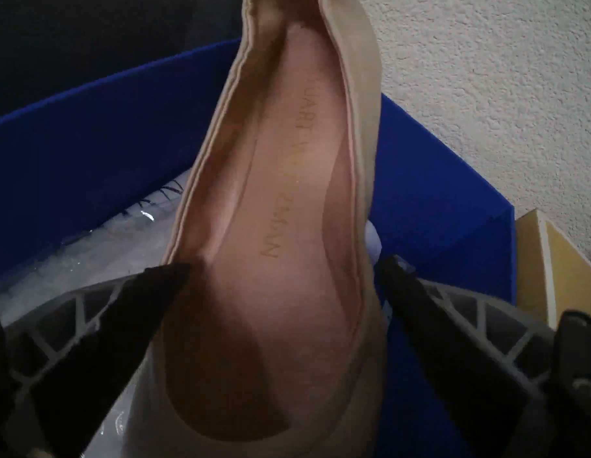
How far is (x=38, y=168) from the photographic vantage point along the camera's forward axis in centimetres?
8.5

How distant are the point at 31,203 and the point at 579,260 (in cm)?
25.2

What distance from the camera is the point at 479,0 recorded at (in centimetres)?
15.5

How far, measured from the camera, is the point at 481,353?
68mm

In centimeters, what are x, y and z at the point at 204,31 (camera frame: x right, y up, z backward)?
(-3.9, 8.5, -12.3)

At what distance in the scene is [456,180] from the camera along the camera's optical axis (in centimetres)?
16.9

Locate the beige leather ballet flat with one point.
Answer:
(287, 217)

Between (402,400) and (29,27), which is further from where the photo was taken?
(402,400)

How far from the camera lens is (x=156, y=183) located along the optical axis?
0.16m

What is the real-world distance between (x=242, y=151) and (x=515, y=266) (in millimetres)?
128

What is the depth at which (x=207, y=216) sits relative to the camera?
11.8 cm

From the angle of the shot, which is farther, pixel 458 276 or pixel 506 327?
pixel 458 276

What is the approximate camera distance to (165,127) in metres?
0.13

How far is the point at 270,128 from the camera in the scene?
118 mm

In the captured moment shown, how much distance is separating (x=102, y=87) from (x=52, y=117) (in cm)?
1.8

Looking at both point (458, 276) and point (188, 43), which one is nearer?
point (188, 43)

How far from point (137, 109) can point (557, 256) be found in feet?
0.66

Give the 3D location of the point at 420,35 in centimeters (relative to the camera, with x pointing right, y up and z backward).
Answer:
(8.2, 12.3, -18.6)
